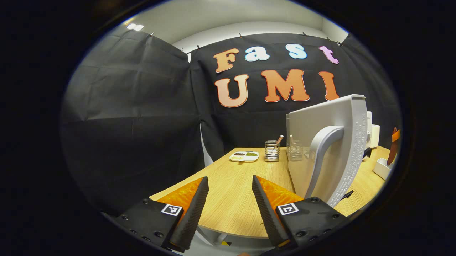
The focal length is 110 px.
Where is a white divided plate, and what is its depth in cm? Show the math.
Pixel: (246, 158)
Edge pixels: (229, 156), (258, 156)
Size in pixels = 258 - 229 = 29 px
Actual size: about 16.3 cm
Distance = focal length * actual size / size in pixels = 110 * 16.3 / 29 = 61.8 cm
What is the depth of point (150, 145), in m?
0.582
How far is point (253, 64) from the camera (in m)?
0.841
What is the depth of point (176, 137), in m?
0.781
